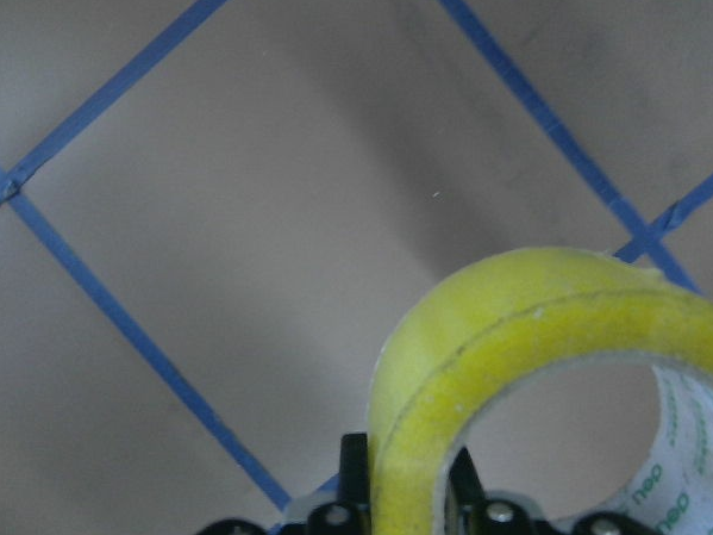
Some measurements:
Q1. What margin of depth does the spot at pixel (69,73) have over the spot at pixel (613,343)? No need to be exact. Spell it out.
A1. Sixteen centimetres.

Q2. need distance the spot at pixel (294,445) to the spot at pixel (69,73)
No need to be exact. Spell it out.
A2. Twenty-three centimetres.

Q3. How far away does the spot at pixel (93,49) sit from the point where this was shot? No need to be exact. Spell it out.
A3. Twenty-eight centimetres.

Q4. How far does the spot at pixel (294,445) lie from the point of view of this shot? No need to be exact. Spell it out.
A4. Thirty centimetres.

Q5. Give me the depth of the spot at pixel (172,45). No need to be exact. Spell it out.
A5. Twenty-eight centimetres.

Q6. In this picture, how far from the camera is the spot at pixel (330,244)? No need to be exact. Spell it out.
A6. Twenty-nine centimetres.

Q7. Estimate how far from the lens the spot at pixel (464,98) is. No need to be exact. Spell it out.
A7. Twenty-eight centimetres.

